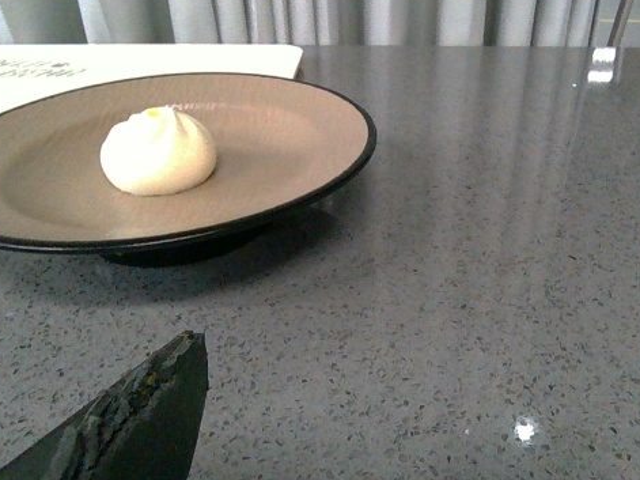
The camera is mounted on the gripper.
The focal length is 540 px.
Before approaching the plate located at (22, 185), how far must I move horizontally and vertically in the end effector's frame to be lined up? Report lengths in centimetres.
left 19.0 / down 5.1
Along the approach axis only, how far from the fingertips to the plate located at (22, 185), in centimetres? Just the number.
17.6
